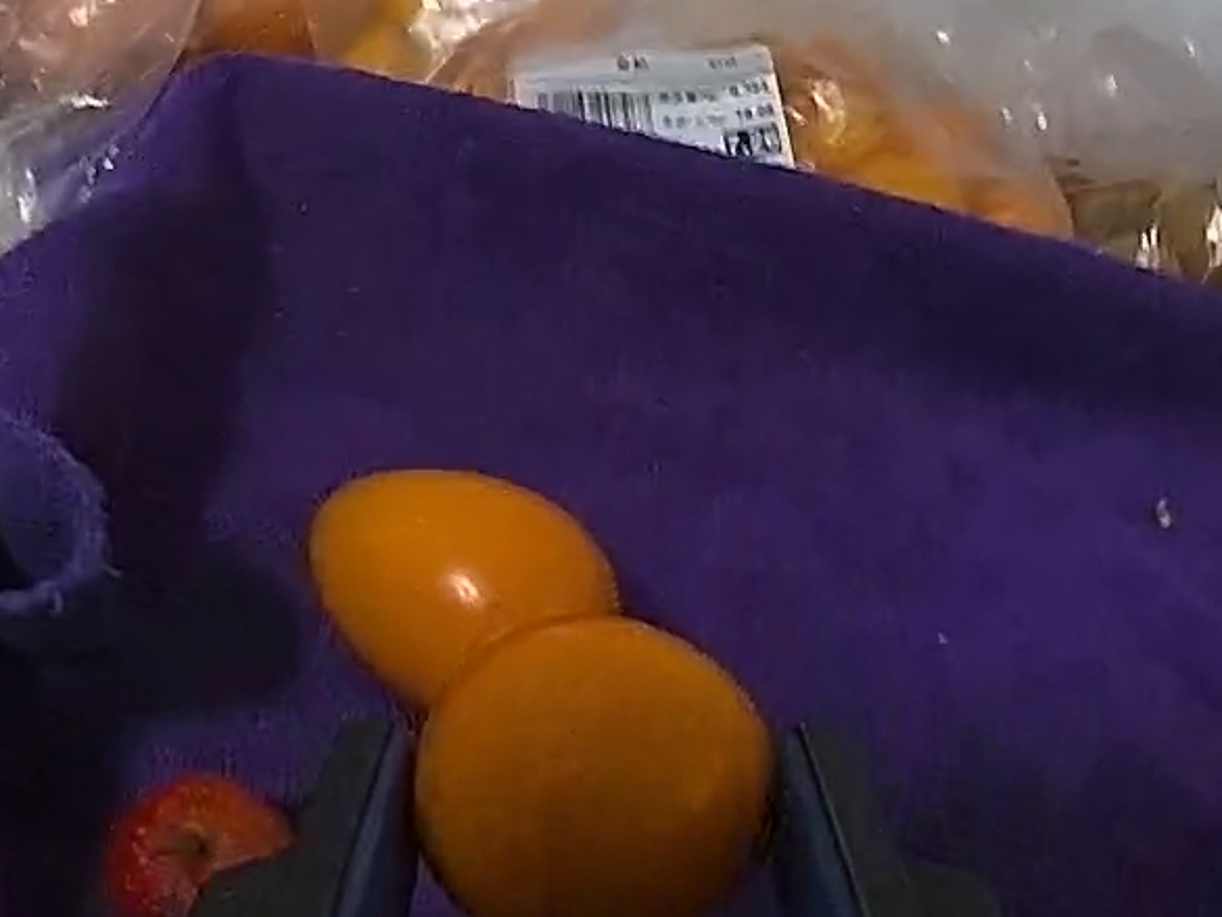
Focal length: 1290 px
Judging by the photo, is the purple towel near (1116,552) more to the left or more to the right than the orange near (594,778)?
Right
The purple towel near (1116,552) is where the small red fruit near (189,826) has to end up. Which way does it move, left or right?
Right
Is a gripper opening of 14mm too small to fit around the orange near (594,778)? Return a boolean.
True
